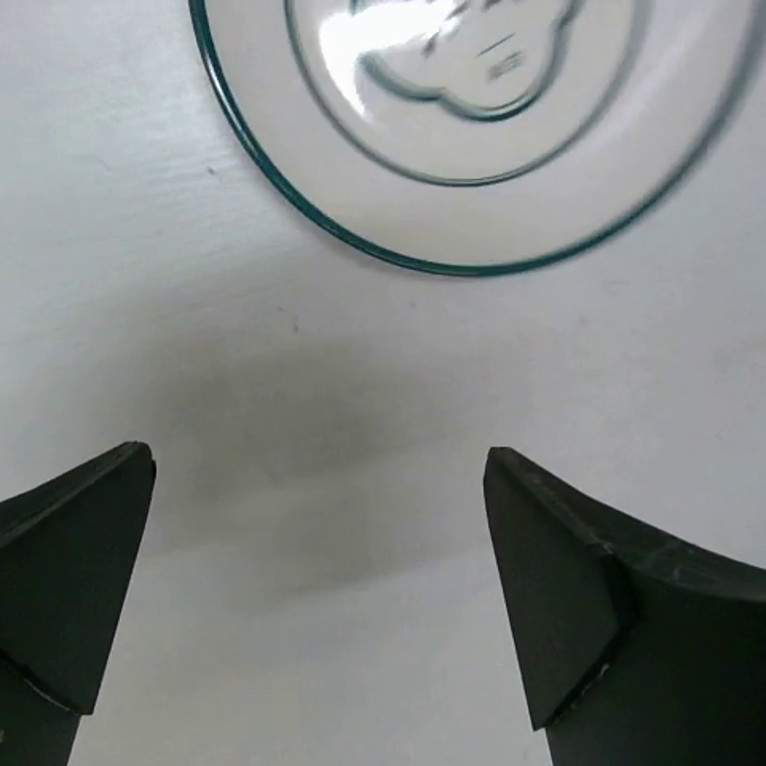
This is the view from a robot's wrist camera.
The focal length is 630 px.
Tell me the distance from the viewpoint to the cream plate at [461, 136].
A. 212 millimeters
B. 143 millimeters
A.
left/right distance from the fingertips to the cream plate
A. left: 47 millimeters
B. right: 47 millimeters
B.
